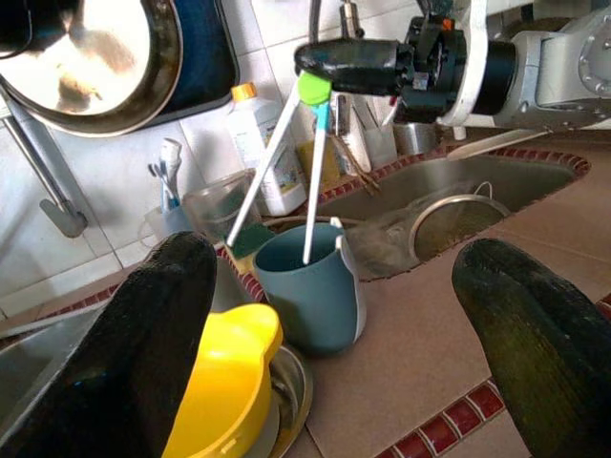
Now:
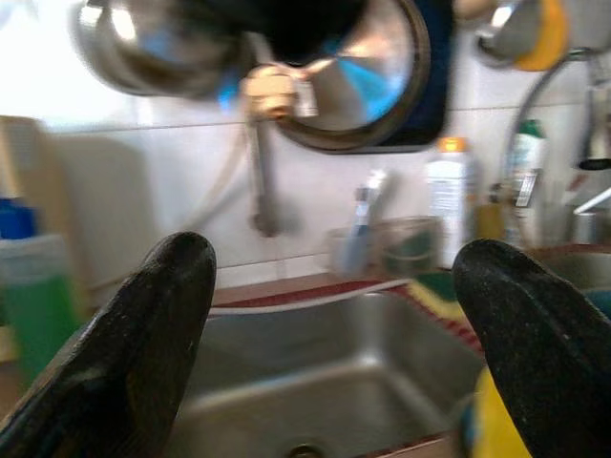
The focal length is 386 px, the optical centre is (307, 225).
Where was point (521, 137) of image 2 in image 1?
hidden
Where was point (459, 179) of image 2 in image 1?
[259, 126]
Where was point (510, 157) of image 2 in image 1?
hidden
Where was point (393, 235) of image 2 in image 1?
[204, 200]
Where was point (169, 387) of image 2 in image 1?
on the gripper
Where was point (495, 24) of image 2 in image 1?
out of view
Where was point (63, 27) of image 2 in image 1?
out of view
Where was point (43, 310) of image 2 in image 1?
out of view
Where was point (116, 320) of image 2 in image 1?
on the gripper
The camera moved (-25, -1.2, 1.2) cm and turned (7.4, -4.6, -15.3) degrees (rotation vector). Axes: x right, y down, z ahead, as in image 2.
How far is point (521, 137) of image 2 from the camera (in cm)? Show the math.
Same point in image 1: hidden, so can't triangulate
Estimated depth ≈ 71.3 cm
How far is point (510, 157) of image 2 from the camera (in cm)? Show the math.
Same point in image 1: hidden, so can't triangulate
Estimated depth ≈ 72.6 cm
